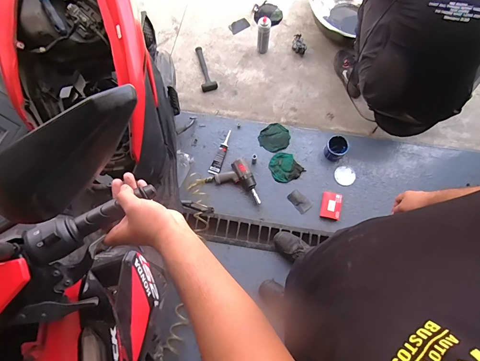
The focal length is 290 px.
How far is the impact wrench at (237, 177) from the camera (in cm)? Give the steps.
Edges: (231, 164), (260, 203)
Physical size across the view ≈ 24.4 cm
Size in the image = √((260 − 231)² + (203 − 164)²) = 49 px
Distance from the camera = focal length × physical size / size in the image = 290 × 24.4 / 49 = 144.4 cm
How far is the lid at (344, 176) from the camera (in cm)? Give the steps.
Edges: (333, 175), (355, 175)
Physical size across the view ≈ 11.2 cm
Size in the image = 355 − 333 = 22 px
Distance from the camera = focal length × physical size / size in the image = 290 × 11.2 / 22 = 147.6 cm
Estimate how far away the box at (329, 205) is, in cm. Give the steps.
Edges: (333, 192), (328, 219)
Physical size across the view ≈ 13.1 cm
Size in the image = √((333 − 328)² + (219 − 192)²) = 27 px
Distance from the camera = focal length × physical size / size in the image = 290 × 13.1 / 27 = 140.7 cm
